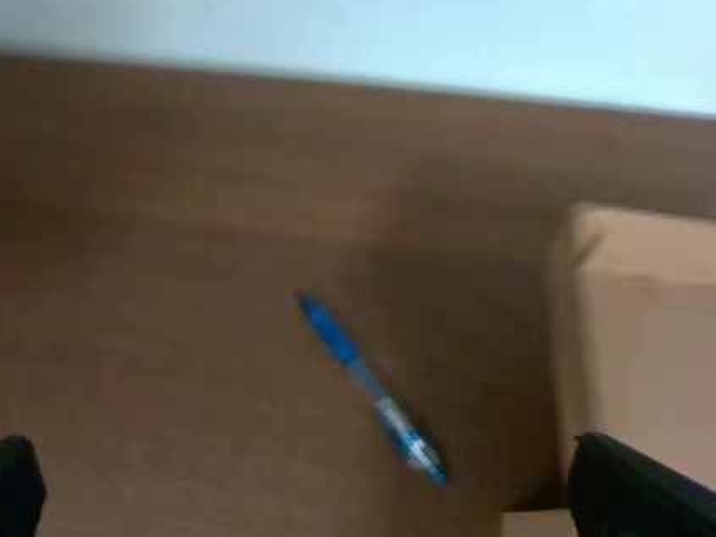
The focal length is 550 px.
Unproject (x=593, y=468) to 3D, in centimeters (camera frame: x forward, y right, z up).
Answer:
(9.2, 3.8, -3.3)

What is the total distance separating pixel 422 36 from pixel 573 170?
6.06 inches

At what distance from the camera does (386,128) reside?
439 millimetres

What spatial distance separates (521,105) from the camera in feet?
1.495

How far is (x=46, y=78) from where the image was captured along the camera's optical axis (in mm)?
449

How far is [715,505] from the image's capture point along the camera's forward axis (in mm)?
72

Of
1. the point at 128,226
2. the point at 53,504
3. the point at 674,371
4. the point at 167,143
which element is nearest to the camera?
the point at 674,371

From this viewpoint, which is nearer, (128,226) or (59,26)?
(128,226)

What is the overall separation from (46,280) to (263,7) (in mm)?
257

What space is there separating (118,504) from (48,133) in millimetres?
295

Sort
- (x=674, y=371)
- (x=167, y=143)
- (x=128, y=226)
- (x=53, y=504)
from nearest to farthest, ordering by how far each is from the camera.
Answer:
(x=674, y=371) < (x=53, y=504) < (x=128, y=226) < (x=167, y=143)

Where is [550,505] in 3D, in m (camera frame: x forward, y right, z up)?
(0.326, 0.111, -0.138)

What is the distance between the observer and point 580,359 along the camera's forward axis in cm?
27.3

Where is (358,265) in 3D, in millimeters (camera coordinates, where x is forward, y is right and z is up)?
(386, -1, 2)

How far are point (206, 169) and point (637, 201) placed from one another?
324 millimetres

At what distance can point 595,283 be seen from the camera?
0.301 meters

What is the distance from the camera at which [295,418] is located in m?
0.339

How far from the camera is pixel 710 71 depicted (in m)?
0.422

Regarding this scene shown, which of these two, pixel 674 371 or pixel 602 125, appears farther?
pixel 602 125

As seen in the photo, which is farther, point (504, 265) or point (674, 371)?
point (504, 265)

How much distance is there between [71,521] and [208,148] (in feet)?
0.900

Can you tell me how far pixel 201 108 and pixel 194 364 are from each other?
0.216 m

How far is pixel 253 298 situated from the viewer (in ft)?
1.218
